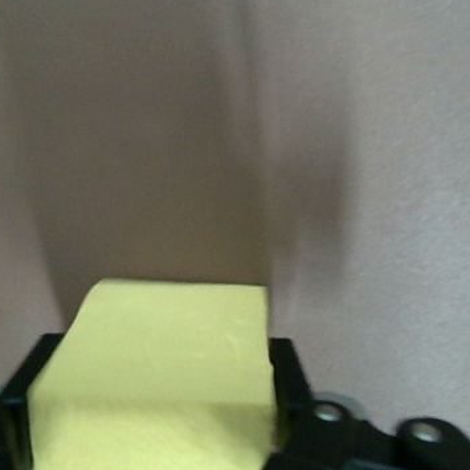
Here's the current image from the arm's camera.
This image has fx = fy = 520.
the yellow block @ 151,401 camera range: 11.1 centimeters.
